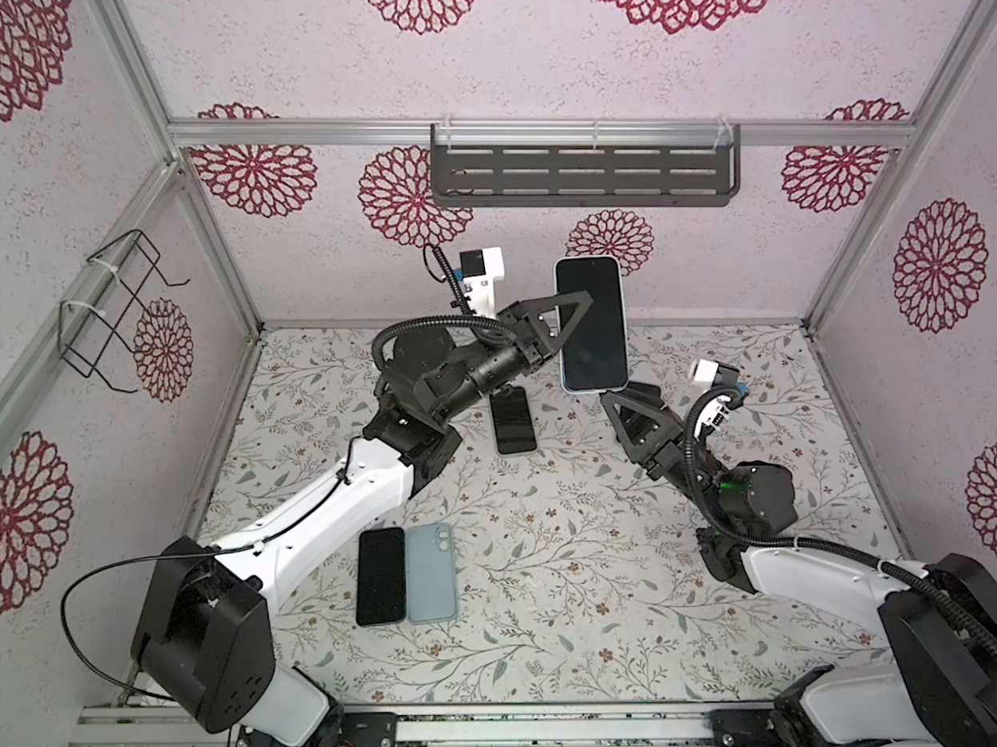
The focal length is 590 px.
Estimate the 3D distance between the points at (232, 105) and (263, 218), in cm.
20.4
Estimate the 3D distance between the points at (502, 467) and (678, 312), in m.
0.544
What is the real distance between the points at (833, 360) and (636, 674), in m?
0.792
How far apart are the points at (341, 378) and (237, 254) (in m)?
0.310
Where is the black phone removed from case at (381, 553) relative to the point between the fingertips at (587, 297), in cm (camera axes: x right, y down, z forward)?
-28.1, 35.6, 26.0
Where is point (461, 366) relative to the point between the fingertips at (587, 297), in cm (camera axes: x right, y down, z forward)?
-13.1, 7.7, -8.4
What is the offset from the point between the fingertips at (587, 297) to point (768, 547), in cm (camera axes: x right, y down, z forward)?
18.1, 26.2, -3.9
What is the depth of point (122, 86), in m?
0.859
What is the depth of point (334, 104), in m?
0.918
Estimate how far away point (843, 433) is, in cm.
107.4
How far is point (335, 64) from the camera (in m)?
0.877
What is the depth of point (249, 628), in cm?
42.2
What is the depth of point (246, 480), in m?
1.006
